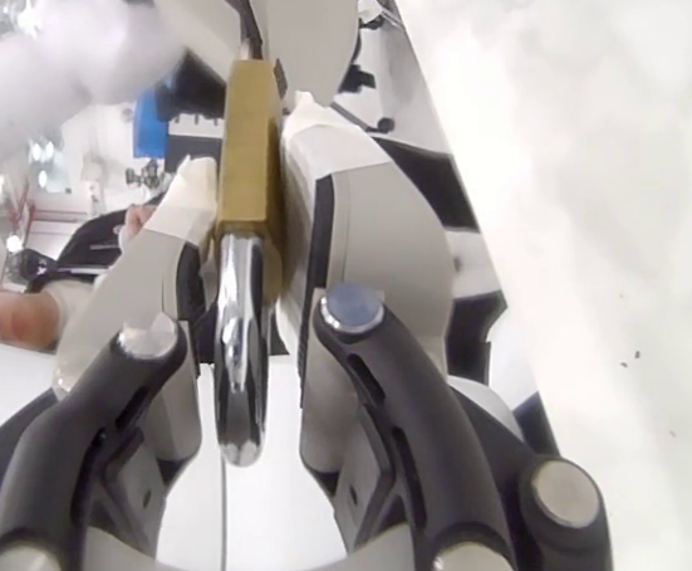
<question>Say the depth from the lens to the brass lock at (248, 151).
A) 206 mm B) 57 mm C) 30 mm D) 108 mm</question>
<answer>D) 108 mm</answer>
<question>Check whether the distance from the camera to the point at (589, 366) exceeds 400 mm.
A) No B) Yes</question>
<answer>A) No</answer>
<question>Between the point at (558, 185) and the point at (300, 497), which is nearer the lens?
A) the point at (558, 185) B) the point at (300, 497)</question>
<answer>A) the point at (558, 185)</answer>
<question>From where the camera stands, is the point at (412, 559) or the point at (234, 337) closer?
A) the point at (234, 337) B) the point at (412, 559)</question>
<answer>B) the point at (412, 559)</answer>
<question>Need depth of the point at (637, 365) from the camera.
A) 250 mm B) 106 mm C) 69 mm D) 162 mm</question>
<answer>A) 250 mm</answer>
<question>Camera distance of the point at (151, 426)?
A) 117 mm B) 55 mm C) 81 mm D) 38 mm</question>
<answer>C) 81 mm</answer>
